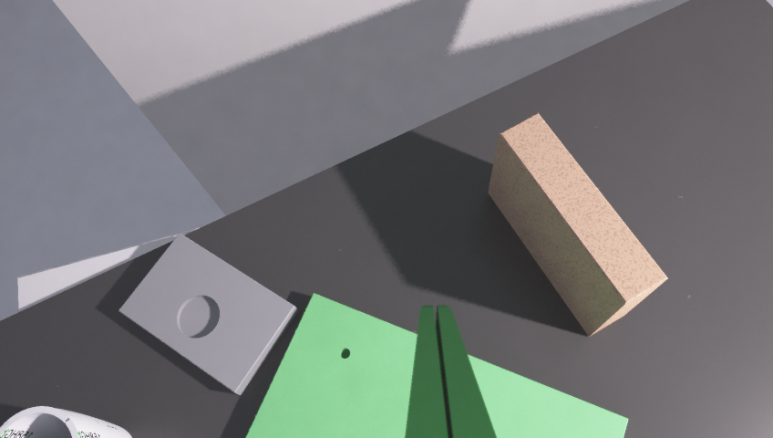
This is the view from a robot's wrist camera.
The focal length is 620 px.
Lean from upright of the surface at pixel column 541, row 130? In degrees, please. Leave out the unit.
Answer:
90
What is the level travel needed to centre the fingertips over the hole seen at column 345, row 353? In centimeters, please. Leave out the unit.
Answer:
6.1
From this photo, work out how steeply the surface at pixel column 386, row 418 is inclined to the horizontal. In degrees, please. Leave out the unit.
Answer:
0
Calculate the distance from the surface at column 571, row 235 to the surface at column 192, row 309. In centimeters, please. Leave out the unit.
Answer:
22.1
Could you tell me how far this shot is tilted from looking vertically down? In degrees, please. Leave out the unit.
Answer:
23
